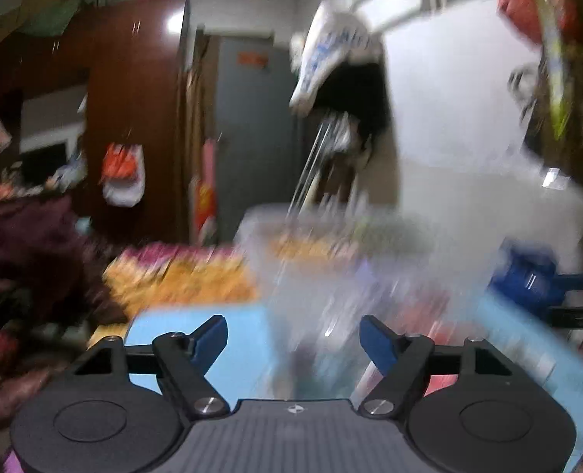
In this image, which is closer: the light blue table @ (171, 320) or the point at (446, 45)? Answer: The light blue table @ (171, 320)
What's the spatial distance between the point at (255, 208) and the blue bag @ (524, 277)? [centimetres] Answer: 234 cm
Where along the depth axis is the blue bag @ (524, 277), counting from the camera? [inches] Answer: 23 in
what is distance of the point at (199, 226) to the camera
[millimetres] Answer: 2400 mm
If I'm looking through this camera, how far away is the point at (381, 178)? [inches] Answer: 54 in
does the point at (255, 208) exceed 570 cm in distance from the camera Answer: No
